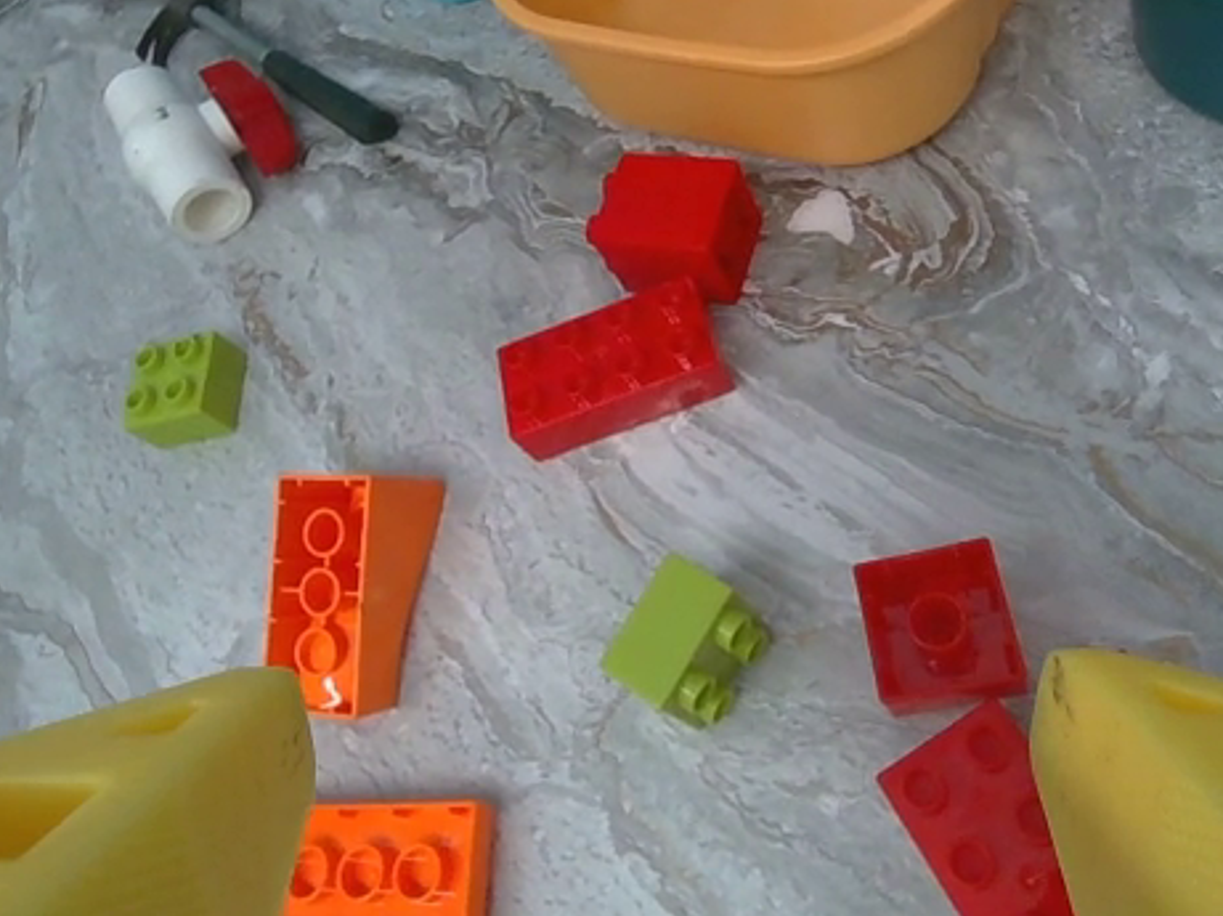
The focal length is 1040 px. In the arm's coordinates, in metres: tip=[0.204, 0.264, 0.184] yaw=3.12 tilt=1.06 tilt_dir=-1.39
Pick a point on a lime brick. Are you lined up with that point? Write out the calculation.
Lime brick: pixel (688, 638)
Going straight down, the gripper lands at: (921, 864)
Error right in the image ≈ -0.043 m
Error up in the image ≈ 0.047 m
Image right, in the arm's axes = (cos(yaw), sin(yaw)) = (cos(3.12), sin(3.12)) = (-1.000, 0.022)
Image up, in the arm's axes = (-sin(yaw), cos(yaw)) = (-0.022, -1.000)
Move = error right × image right + error up × image up = -0.043 × (-1.000, 0.022) + 0.047 × (-0.022, -1.000) = (0.042, -0.048) m
Target = tip + move = (0.204, 0.264) + (0.042, -0.048) = (0.246, 0.216) m
Length of the move = √(0.042² + (-0.048)²) = 0.064 m
Lined up (within 0.02 m)? 0.064 ≥ 0.02, so no
